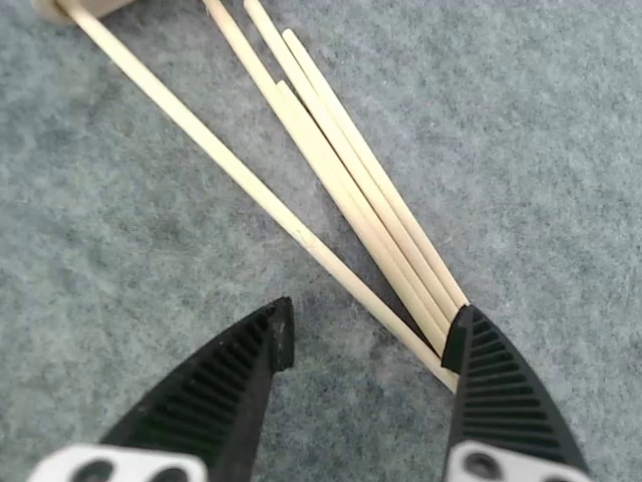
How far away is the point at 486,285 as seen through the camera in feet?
0.57

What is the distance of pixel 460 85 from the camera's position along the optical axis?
0.19 meters

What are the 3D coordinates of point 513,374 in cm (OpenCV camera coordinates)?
(4.4, 3.0, 10.2)

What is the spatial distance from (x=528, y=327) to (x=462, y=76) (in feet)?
0.35

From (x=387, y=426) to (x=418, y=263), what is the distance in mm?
56

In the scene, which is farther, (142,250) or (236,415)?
(142,250)

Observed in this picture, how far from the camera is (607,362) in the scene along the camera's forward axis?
0.613 ft

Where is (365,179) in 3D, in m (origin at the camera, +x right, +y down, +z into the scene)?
(0.018, -0.022, 0.162)

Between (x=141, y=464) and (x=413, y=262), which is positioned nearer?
(x=141, y=464)

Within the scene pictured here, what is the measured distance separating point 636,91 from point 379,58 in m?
0.14

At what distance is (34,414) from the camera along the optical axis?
0.406 feet

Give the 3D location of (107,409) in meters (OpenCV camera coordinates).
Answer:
(-0.059, 0.047, 0.130)

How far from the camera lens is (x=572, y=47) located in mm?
219

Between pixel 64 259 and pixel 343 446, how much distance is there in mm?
103

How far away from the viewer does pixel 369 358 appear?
0.511 ft

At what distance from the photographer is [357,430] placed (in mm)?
150

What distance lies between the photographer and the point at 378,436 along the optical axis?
151 millimetres

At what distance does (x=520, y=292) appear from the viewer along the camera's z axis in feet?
0.59

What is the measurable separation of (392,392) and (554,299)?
80mm

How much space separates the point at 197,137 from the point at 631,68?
8.79 inches

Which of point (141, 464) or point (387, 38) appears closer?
point (141, 464)
